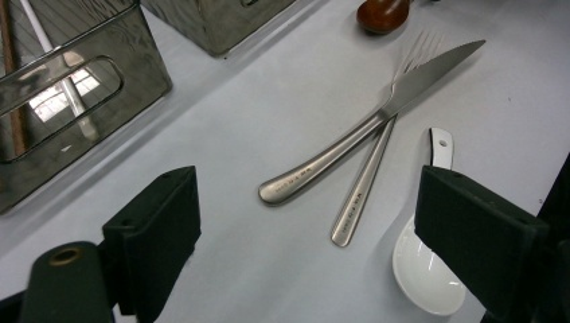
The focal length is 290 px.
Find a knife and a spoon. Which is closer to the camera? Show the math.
Knife: at (414, 82), depth: about 23.3 cm
Spoon: at (381, 14), depth: about 25.6 cm
Comparison: 23.3 < 25.6
Closer: knife
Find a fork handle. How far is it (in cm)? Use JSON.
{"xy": [351, 211], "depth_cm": 19.7}
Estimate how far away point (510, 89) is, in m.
0.249
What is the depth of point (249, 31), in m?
0.259
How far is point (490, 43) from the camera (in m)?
0.272
